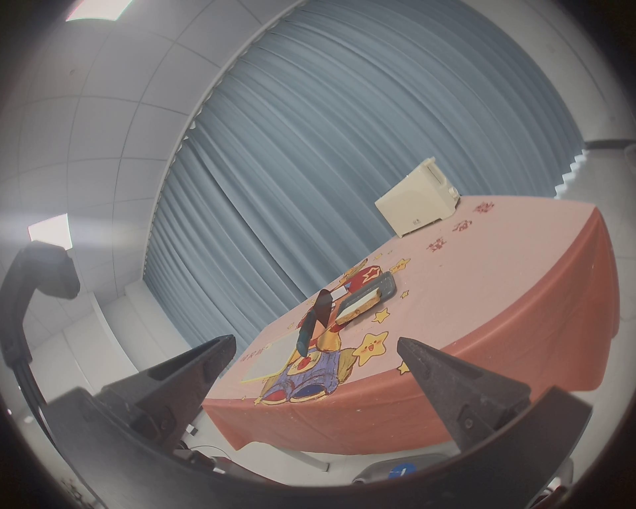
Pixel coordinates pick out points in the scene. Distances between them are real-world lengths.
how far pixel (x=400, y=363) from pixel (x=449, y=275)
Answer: 15.7 centimeters
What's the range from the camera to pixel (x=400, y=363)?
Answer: 17.3 centimeters
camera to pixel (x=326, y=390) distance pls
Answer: 21.4 centimeters
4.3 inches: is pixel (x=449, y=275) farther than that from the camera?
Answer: yes
